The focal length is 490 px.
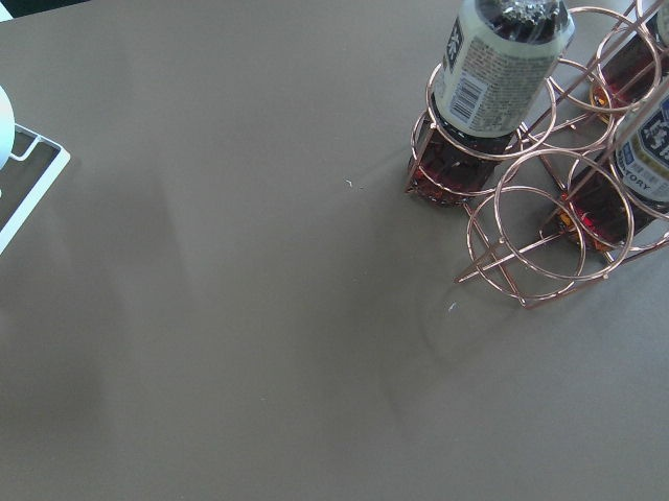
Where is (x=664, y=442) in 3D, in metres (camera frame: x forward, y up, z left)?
(0.367, -0.144, -0.250)

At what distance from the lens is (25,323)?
37.9 centimetres

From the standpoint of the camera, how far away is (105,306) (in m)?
0.39

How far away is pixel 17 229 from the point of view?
15.77 inches

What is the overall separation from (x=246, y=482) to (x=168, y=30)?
0.41 m

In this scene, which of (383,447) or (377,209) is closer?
(383,447)

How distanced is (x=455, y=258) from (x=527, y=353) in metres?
0.09

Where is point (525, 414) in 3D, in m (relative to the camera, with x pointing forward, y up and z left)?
(0.370, -0.123, -0.145)

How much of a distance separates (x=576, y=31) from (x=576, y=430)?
376 millimetres

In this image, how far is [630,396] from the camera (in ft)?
1.24

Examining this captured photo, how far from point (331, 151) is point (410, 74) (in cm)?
11.1

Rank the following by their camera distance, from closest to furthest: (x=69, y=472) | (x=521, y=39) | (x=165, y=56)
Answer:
(x=521, y=39), (x=69, y=472), (x=165, y=56)

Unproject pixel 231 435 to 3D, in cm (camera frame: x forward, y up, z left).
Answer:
(35.9, -13.5, 7.6)

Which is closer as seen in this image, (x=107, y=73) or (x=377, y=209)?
(x=377, y=209)

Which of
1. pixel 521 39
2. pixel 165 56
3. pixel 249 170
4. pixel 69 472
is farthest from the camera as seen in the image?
pixel 165 56

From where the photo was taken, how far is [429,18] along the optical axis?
481 millimetres

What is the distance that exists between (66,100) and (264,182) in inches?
7.84

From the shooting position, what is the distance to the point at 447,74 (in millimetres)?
297

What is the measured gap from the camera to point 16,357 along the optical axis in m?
0.37

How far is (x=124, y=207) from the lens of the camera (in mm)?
411

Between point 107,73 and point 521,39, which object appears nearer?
point 521,39

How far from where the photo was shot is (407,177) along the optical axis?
1.318 ft

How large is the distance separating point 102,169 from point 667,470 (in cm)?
51.1
